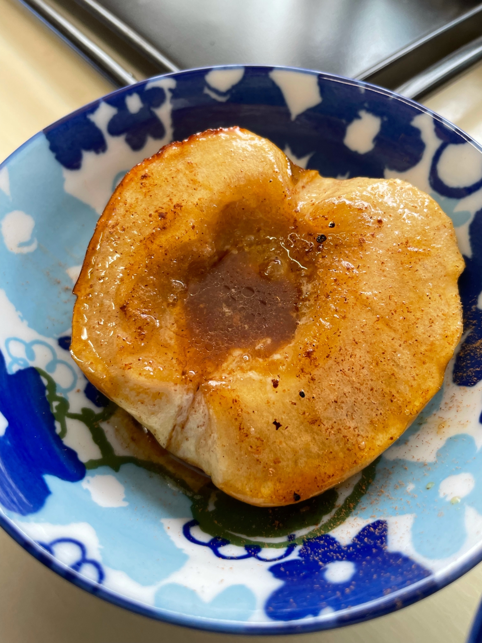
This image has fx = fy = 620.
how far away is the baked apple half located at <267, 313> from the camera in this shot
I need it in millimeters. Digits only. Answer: 134
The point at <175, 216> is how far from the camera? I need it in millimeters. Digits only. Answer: 132
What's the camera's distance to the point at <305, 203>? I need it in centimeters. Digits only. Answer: 14.0
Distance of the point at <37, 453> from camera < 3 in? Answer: No
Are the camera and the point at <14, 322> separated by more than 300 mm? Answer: No
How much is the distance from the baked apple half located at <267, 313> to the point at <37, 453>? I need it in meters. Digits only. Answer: 0.057
